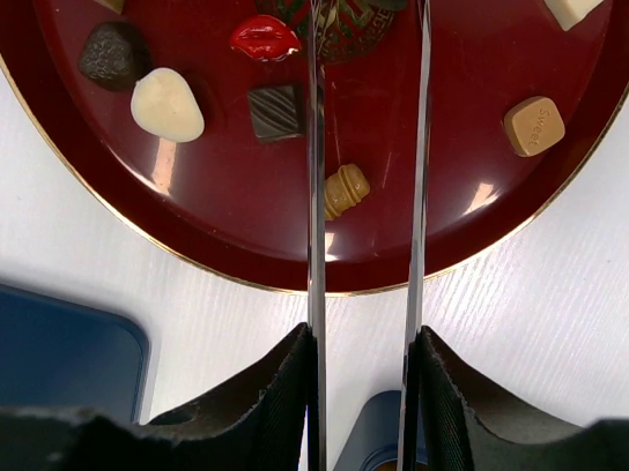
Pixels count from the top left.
> I'm about to grab the tan barrel chocolate at <348, 185>. How wide is it (centimetres)?
2.4 cm
> What does the tan square at <535, 127> measure across (centimetres)?
2.6 cm
> Straight-line distance, the tan barrel chocolate at <348, 185> to the tan square at <535, 127> (centimetres)?
9.9 cm
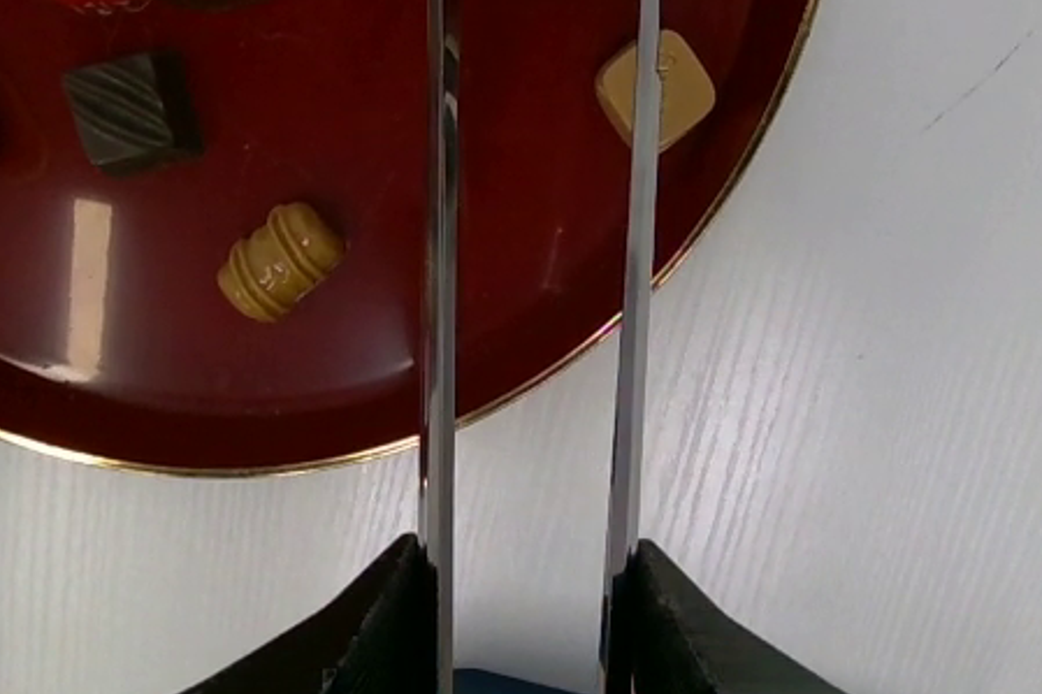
> What does the dark cube at <133, 107> measure across (centimetres)?
2.7 cm
> Straight-line distance, the red plate at <40, 300> to the dark cube at <133, 107> (centimetres)?
6.2 cm
